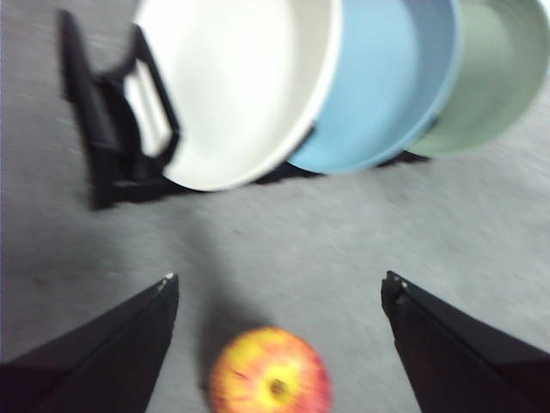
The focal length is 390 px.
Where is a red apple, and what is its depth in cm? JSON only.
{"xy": [271, 374], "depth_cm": 22.9}
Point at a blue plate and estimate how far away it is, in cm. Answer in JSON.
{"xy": [387, 95], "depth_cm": 34.7}
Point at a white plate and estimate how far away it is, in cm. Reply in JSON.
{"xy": [250, 86], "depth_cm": 30.7}
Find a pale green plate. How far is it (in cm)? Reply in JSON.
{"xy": [490, 77], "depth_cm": 43.3}
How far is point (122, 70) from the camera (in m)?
0.336
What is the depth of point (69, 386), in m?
0.075
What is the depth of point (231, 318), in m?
0.303
